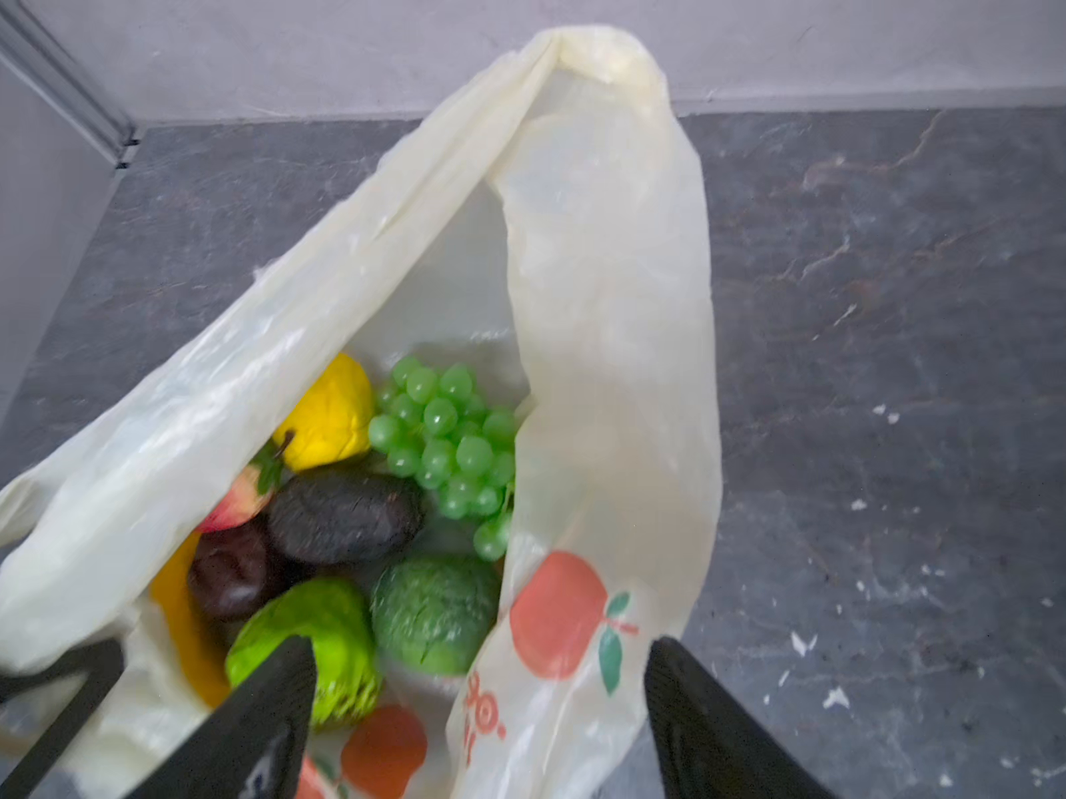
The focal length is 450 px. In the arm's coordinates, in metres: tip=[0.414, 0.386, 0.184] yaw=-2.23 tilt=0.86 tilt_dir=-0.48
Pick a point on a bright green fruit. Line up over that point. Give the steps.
Bright green fruit: at (347, 657)
Where the gripper would land: (520, 624)
Gap right in the image: about -0.084 m
Gap up in the image: about -0.014 m
Image right, in the arm's axes = (cos(yaw), sin(yaw)) = (cos(-2.23), sin(-2.23)) = (-0.612, -0.790)
Image up, in the arm's axes = (-sin(yaw), cos(yaw)) = (0.790, -0.612)
Move = gap right * image right + gap up * image up = -0.084 * (-0.612, -0.790) + (-0.014) * (0.790, -0.612) = (0.040, 0.075) m
New position = tip + move = (0.414, 0.386) + (0.040, 0.075) = (0.454, 0.461) m
Distance to move = sqrt(0.040^2 + 0.075^2) = 0.085 m
Lined up to begin with (within 0.02 m)? 0.085 >= 0.02, so no
